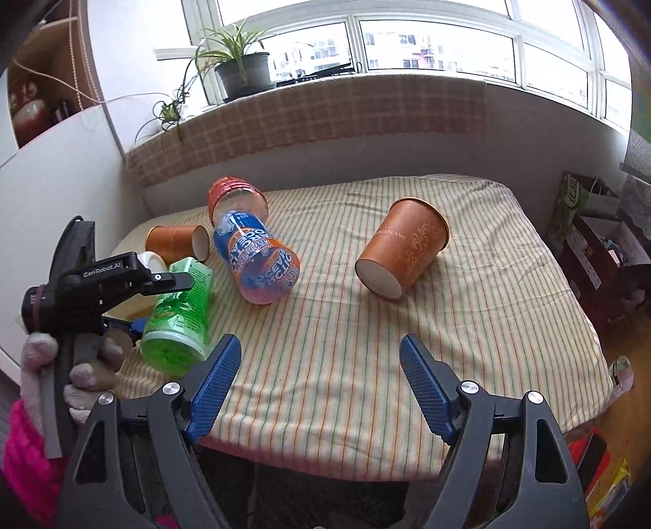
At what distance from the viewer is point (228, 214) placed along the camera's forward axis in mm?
287

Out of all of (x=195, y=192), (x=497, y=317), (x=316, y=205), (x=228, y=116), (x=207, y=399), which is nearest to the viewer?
(x=207, y=399)

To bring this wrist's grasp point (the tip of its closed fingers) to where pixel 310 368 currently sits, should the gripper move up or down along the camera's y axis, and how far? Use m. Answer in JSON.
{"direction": "down", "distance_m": 0.045}

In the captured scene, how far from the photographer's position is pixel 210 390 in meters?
0.07

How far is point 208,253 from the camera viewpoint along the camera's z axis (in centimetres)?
34.2

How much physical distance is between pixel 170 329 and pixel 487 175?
642mm

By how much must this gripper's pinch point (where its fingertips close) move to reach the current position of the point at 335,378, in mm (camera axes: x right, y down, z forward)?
(10, 49, 57)

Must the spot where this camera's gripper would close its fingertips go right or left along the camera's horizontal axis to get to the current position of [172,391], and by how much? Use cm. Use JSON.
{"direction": "left", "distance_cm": 4.8}

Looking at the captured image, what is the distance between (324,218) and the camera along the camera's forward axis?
35.6cm

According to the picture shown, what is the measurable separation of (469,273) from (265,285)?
20.9 centimetres

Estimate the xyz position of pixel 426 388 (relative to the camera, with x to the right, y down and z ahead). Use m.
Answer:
(0.039, 0.044, 0.080)

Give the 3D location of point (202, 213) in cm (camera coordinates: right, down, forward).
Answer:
(-24.3, -11.6, 46.2)

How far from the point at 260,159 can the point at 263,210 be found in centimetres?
24.7

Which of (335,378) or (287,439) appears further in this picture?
(335,378)

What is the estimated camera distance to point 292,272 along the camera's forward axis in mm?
250

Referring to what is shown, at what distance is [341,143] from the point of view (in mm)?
473

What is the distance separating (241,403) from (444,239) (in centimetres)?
24.1

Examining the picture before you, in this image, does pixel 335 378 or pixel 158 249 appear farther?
pixel 158 249

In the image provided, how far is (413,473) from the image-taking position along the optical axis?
0.12 metres

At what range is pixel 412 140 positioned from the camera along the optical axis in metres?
0.45

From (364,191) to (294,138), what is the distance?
211mm

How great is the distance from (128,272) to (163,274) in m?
0.04

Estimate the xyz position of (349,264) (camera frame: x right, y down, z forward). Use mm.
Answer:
(32, -7, 278)

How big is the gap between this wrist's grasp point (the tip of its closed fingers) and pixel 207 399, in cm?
7.2

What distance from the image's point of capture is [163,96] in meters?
0.59

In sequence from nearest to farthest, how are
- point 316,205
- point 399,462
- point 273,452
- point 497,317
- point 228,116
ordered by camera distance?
point 399,462
point 273,452
point 497,317
point 316,205
point 228,116

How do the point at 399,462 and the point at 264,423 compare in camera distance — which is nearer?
the point at 399,462
